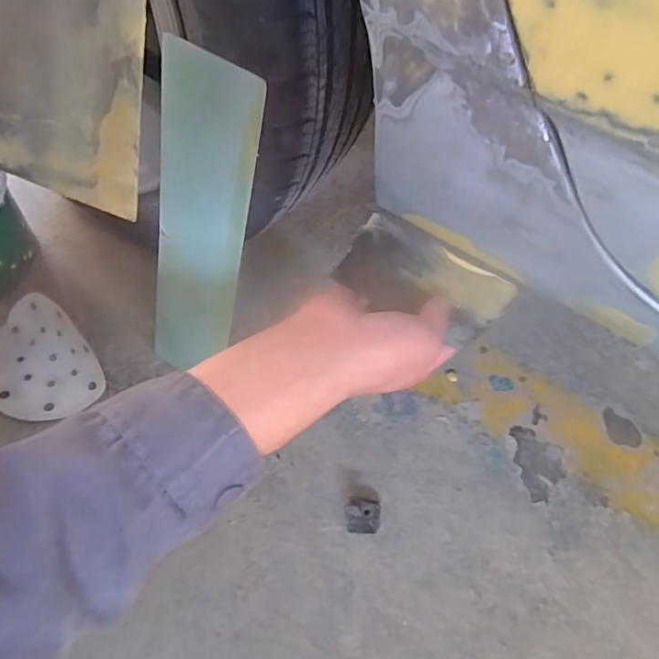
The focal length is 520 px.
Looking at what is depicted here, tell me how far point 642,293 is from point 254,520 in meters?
0.393

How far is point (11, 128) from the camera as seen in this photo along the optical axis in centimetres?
19.4

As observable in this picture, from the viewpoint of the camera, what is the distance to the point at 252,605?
47.8 cm

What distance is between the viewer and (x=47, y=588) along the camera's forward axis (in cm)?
22.6

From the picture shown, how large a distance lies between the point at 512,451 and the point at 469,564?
0.128m

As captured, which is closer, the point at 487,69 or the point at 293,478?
the point at 487,69

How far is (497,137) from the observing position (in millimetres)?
276

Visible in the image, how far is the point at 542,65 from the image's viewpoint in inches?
8.64

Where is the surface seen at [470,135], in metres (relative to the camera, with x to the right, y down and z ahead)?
(0.080, -0.110, 0.285)

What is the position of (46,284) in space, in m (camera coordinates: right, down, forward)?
(-0.349, -0.058, 0.641)

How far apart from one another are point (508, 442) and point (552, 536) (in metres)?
0.099

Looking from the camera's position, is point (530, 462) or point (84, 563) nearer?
point (84, 563)

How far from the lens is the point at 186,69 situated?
36.0 centimetres

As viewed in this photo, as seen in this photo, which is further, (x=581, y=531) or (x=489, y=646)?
(x=581, y=531)

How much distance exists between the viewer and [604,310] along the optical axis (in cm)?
34.0

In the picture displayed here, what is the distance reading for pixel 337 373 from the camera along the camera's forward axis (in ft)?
0.949

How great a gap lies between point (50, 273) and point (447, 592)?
57.7 cm

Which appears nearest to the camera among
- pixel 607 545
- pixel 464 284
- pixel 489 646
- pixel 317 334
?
pixel 317 334

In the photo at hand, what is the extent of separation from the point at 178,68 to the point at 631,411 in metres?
0.592

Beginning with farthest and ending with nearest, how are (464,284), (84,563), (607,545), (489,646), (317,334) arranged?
(607,545) → (489,646) → (464,284) → (317,334) → (84,563)

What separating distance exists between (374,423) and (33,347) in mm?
389

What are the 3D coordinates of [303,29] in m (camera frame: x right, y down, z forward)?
(-0.017, -0.195, 0.325)

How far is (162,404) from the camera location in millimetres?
268
